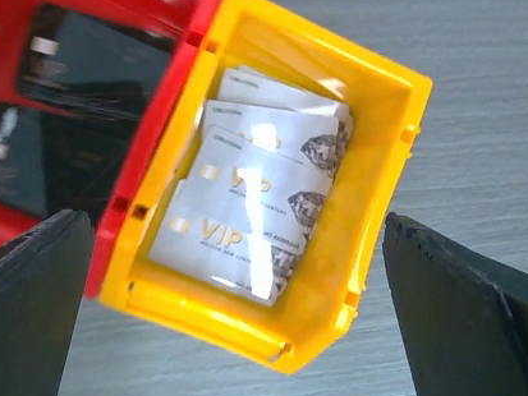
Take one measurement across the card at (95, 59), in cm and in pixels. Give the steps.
Physical span ~ 6.0 cm
Opposite edges: (80, 115), (106, 22)
Span in pixels = sqrt((106 - 80)**2 + (115 - 22)**2) = 97 px
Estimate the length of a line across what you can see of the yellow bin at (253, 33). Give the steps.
Physical span ~ 17.8 cm
Opposite edges: (210, 342), (334, 33)
Span in pixels = sqrt((334 - 210)**2 + (342 - 33)**2) = 333 px
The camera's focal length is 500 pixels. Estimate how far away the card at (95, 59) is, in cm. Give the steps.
Distance = focal length * physical span / span in pixels = 500 * 6.0 / 97 = 30.9 cm
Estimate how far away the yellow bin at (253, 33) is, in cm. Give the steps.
Distance = focal length * physical span / span in pixels = 500 * 17.8 / 333 = 26.7 cm
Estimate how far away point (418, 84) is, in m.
0.27
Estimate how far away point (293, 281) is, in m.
0.31
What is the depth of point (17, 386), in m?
0.10
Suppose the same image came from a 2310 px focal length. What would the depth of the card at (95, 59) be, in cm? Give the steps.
Distance = focal length * physical span / span in pixels = 2310 * 6.0 / 97 = 142.9 cm
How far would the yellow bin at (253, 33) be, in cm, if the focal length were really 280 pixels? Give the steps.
Distance = focal length * physical span / span in pixels = 280 * 17.8 / 333 = 15.0 cm
